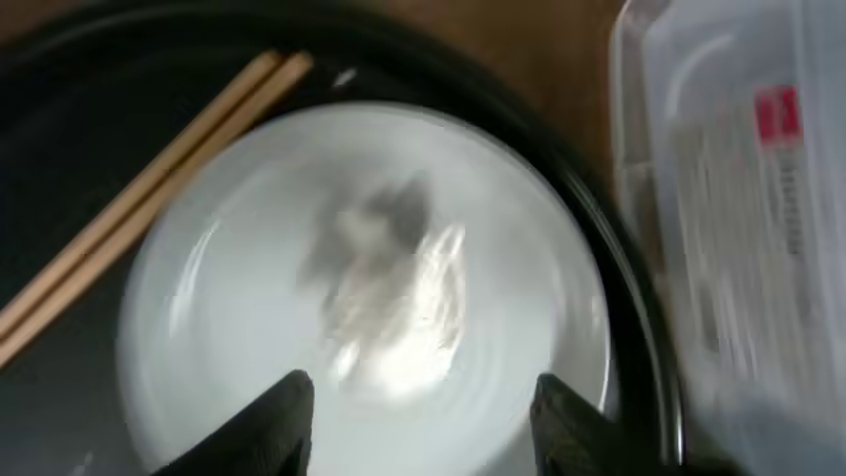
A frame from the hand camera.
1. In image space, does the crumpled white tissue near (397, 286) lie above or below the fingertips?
above
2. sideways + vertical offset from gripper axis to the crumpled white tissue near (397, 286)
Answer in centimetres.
1.0 cm to the left and 2.2 cm down
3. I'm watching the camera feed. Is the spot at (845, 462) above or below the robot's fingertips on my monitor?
below
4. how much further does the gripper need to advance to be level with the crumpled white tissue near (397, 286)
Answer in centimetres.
approx. 8.3 cm
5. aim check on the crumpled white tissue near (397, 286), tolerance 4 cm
yes
